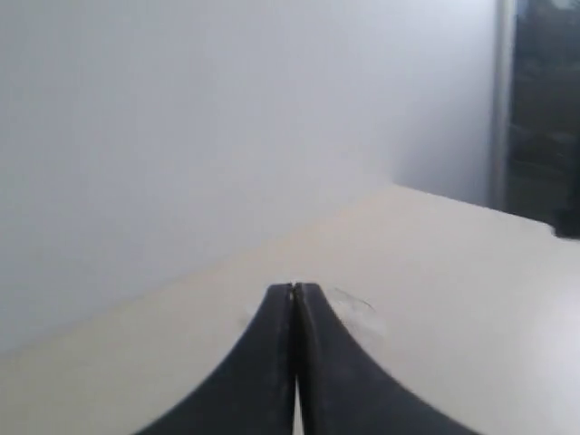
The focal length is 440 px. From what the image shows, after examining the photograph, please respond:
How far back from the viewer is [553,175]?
130.29 inches

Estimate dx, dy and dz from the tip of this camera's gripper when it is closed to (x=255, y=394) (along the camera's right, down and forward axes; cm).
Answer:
(-0.7, -0.2, -5.1)

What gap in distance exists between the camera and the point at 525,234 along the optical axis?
36.68 inches

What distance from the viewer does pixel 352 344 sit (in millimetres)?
85

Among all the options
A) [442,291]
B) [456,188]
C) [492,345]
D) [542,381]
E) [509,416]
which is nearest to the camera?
[509,416]

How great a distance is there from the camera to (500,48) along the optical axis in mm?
1440

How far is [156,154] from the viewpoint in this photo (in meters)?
0.78

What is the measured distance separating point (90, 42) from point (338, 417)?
72.9 cm

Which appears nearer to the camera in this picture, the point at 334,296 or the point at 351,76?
the point at 334,296

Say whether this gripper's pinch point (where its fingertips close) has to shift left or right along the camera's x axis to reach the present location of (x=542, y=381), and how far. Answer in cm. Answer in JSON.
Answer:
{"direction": "right", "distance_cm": 31.4}

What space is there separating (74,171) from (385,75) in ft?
2.48

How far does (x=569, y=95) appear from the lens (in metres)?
2.90

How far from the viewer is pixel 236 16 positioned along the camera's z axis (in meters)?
0.81

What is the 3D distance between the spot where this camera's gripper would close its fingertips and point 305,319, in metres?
0.03

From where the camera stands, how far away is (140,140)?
0.76 meters

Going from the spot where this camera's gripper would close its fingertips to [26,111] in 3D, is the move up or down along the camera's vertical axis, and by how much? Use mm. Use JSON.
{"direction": "up", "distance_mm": 154}

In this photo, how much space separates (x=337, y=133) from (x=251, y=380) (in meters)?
1.00

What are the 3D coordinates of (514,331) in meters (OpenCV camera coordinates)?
(0.327, 0.194, 0.651)

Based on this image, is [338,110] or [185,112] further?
[338,110]

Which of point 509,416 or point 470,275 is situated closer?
point 509,416

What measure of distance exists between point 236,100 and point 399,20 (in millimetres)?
509

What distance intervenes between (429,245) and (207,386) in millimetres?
899

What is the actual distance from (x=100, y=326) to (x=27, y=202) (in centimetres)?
23.2

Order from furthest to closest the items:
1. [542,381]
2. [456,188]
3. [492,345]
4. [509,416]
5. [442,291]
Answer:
1. [456,188]
2. [442,291]
3. [492,345]
4. [542,381]
5. [509,416]

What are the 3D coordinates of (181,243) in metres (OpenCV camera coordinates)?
(-0.202, 0.088, 0.848)

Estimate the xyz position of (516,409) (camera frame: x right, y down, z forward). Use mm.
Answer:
(265, 247, 524)

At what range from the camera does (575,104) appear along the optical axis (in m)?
2.96
